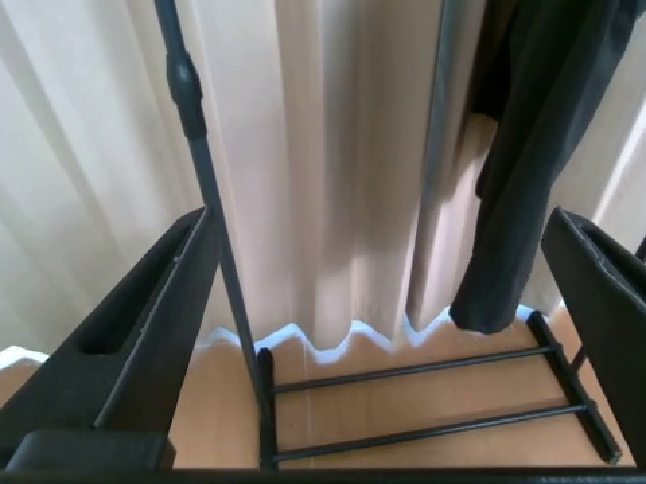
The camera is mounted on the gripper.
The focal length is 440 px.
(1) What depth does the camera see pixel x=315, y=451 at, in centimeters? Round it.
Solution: It's about 99 centimeters away.
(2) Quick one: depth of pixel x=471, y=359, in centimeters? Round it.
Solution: It's 114 centimeters away.
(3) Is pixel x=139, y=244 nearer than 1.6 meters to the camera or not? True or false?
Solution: True.
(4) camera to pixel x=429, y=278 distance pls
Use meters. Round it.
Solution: 1.03 meters.
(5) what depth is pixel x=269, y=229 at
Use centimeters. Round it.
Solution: The depth is 94 centimeters.
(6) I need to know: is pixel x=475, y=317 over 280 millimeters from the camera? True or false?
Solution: True.
